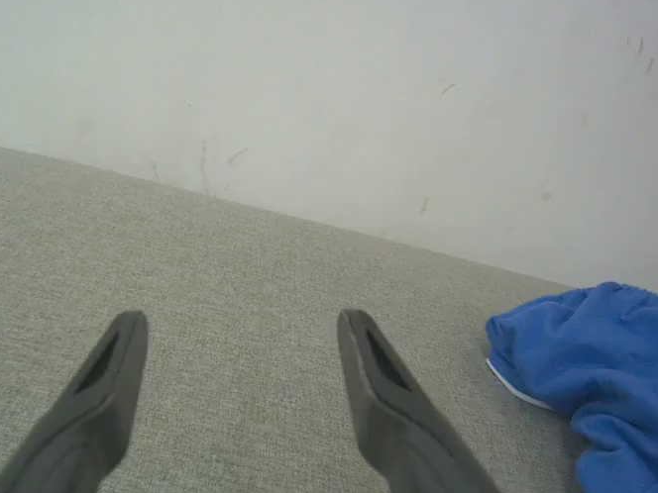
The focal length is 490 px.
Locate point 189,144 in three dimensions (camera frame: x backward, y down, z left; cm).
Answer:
(-55.5, -12.0, 16.2)

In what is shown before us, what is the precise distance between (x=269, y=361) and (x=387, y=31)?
0.38 m

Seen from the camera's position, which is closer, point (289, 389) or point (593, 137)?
point (289, 389)

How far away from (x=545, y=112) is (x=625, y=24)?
101mm

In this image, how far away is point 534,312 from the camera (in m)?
0.28

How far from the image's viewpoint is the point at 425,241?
61.9 cm

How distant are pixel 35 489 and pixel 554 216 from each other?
623mm

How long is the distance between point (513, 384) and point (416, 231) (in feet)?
1.13

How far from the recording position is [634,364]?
0.793ft

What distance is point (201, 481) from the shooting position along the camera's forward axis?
18.7cm

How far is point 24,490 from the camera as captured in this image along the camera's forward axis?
56mm

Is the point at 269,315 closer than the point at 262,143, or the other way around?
the point at 269,315

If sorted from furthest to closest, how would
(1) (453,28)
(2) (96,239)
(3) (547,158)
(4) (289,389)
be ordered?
(3) (547,158) > (1) (453,28) > (2) (96,239) > (4) (289,389)

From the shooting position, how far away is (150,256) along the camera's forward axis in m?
0.30

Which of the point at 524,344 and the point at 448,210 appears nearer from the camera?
the point at 524,344

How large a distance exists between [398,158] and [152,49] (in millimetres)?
293

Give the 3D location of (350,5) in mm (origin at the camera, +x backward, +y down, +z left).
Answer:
(-483, -234, -20)

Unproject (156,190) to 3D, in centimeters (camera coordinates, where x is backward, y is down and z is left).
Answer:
(-40.5, -4.8, 14.8)

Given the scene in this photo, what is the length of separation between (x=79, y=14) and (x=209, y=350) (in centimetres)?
42.8

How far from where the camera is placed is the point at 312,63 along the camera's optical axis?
511mm

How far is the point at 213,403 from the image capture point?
21.8 centimetres

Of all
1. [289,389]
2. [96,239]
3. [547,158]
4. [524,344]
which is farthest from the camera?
[547,158]

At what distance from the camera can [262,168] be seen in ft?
1.87
